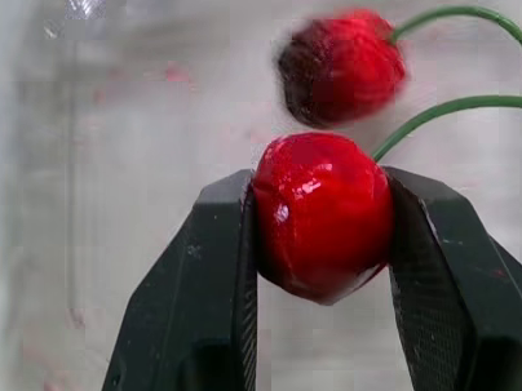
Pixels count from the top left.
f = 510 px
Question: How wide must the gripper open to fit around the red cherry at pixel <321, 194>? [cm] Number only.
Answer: 2.2

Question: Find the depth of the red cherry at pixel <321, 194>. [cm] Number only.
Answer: 8.0

